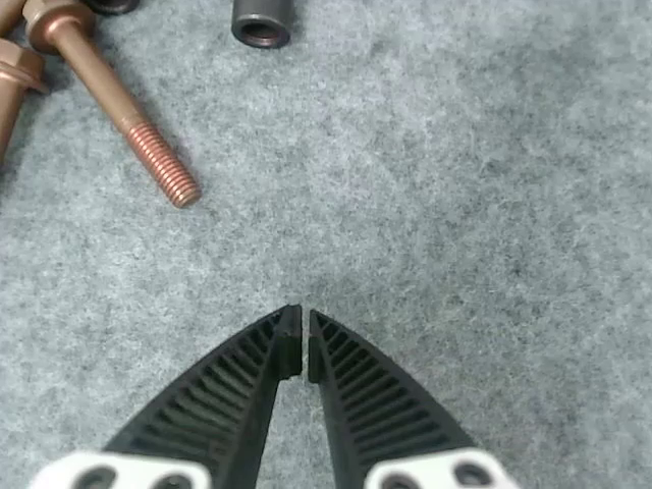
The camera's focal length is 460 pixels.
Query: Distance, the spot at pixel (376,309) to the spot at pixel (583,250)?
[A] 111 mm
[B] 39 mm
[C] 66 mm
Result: [C] 66 mm
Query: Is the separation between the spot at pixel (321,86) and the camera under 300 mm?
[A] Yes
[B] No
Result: [A] Yes
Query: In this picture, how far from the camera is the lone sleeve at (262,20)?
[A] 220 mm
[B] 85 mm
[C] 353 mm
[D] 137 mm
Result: [D] 137 mm
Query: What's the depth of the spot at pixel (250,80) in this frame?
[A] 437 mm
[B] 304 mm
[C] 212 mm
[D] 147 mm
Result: [D] 147 mm
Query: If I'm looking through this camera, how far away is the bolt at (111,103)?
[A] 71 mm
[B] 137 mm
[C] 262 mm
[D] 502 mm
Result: [B] 137 mm
